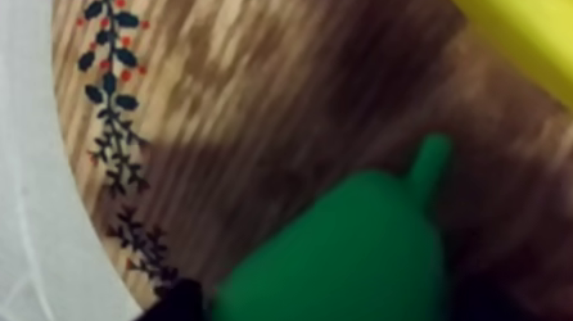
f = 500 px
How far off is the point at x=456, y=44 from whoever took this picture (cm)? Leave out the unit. 11.9
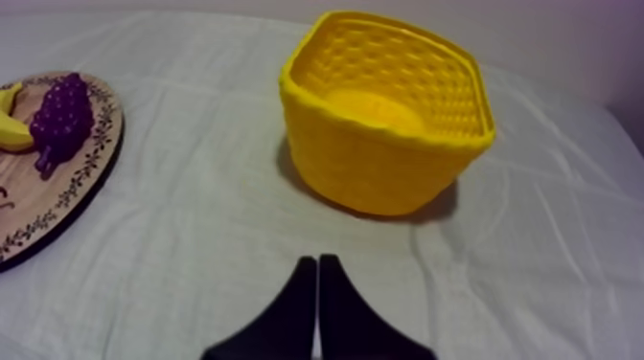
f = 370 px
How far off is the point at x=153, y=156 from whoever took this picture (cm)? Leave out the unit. 33.9
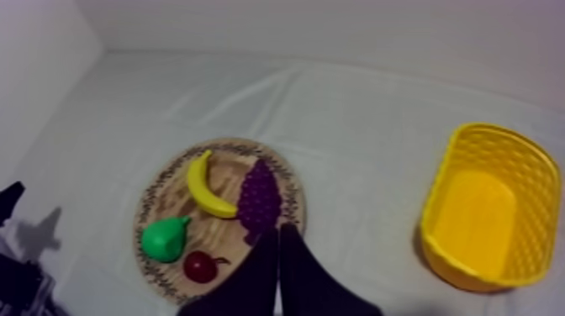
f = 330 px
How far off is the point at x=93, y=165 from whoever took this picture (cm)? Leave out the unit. 65.6
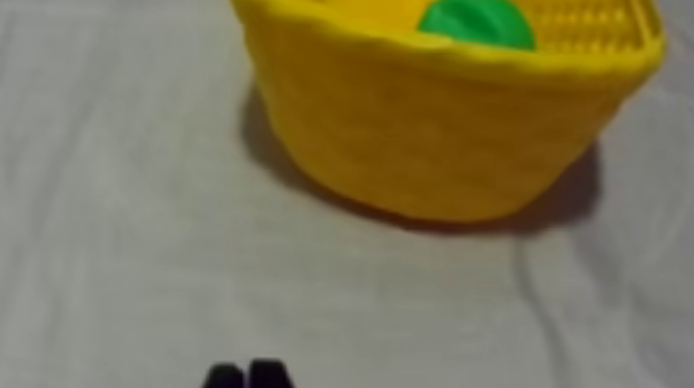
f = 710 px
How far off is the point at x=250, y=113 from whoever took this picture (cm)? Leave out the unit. 36.0
